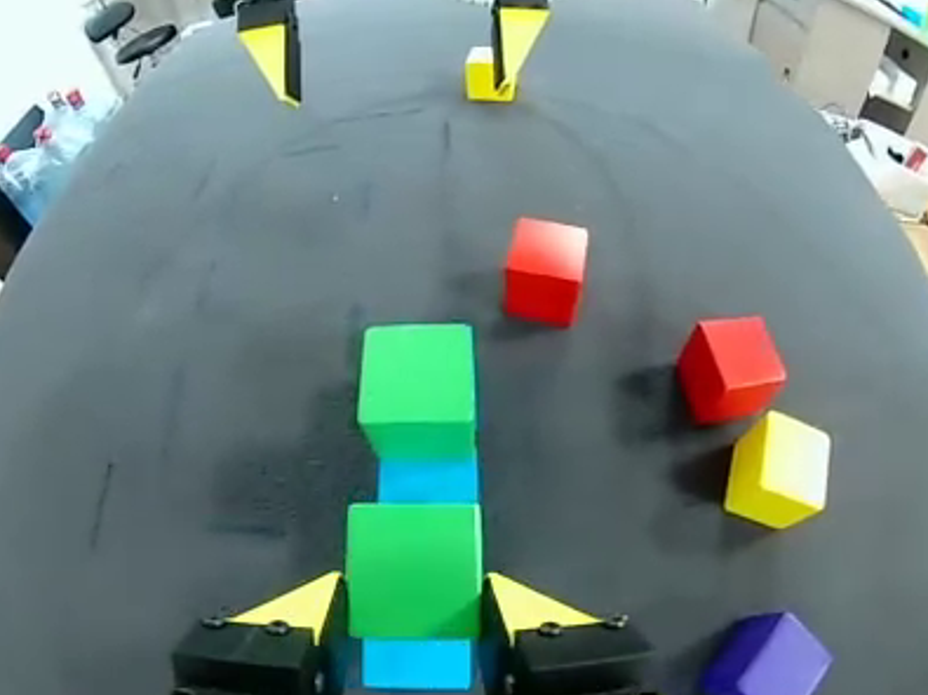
Suppose the red cube at (x=543, y=264) is rotated so it points at the yellow cube at (x=778, y=466). Does it then point right or left in the camera's view?
Right

Moving at the same steady speed straight from the camera, which could the gripper reach first, the purple cube at (x=769, y=670) or the red cube at (x=543, y=264)?
The purple cube

Suppose an object were set at the exact midpoint of the purple cube at (x=769, y=670) and the green cube at (x=414, y=552). Would it show up left of the purple cube at (x=769, y=670) in the image?
Yes

Which side of the green cube at (x=414, y=552), left or right as the camera sees it, would you poke so that it slides farther from the purple cube at (x=769, y=670)?
Right

Does the green cube at (x=414, y=552) fail to be farther from the camera than the red cube at (x=543, y=264)?
Yes

